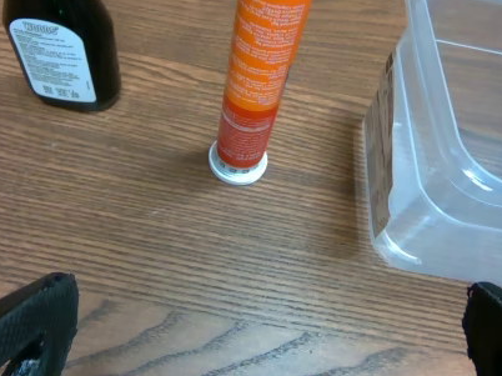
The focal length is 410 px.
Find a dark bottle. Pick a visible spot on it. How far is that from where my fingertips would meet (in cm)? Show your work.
Where the fingertips would meet: pixel (266, 297), depth ≈ 9.5 cm
Dark bottle: pixel (56, 19), depth ≈ 18.8 cm
Ahead = object depth - fingertip depth = 18.8 - 9.5 = 9.3 cm
Right of the fingertips ≈ -9.9 cm
Down from the fingertips ≈ -9.6 cm
Distance = √(ahead² + right² + down²) = √(9.3² + (-9.9)² + (-9.6)²) = 16.6 cm
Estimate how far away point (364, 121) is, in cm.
28.2
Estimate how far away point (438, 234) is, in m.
0.178
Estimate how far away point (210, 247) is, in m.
0.211
